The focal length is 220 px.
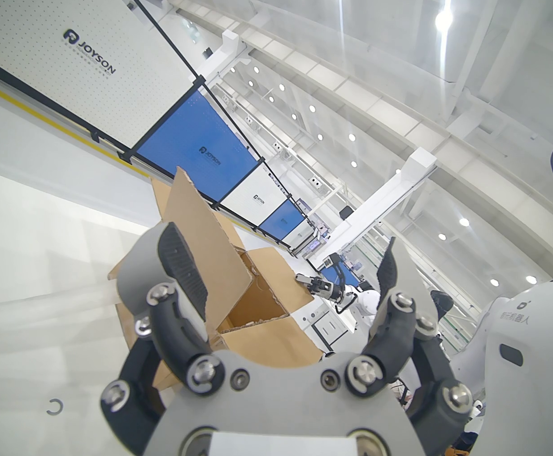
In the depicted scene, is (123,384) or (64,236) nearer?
(123,384)

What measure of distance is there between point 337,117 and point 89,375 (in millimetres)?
7364

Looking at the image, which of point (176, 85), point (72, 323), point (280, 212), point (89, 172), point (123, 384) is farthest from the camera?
point (280, 212)

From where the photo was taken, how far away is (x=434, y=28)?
3519 mm

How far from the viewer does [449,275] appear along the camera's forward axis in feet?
19.29

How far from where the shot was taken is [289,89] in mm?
6821

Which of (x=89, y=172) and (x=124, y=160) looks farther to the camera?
(x=124, y=160)

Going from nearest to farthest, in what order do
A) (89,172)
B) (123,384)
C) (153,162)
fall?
(123,384) → (89,172) → (153,162)

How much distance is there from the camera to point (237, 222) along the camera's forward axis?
14.064 ft

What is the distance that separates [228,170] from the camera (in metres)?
3.30

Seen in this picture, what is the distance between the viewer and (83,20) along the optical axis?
1.41m

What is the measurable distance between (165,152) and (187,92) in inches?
28.77

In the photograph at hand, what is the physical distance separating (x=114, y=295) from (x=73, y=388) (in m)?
0.17

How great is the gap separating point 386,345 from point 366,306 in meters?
0.65

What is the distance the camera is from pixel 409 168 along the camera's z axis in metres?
4.69

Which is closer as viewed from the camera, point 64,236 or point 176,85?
point 64,236

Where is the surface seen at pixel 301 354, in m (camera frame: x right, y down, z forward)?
(0.049, 0.252, 0.415)

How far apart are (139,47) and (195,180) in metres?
1.59

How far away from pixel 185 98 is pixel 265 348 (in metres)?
2.63

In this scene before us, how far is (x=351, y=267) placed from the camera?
6.80 m

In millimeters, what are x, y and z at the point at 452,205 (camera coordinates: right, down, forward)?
(4483, -583, 5137)

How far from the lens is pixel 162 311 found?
0.07 meters

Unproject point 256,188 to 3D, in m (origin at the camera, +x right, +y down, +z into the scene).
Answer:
(-0.362, -0.716, 3.958)
